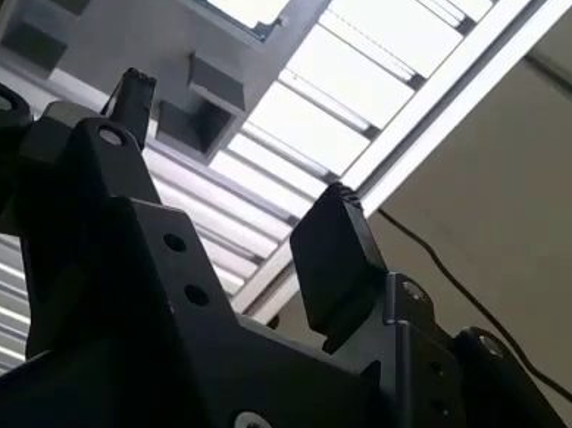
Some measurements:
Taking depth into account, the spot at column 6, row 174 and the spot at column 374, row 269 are 7.7 cm apart.
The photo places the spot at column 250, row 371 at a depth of 7.2 cm.
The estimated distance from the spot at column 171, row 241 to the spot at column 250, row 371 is 2.4 cm.
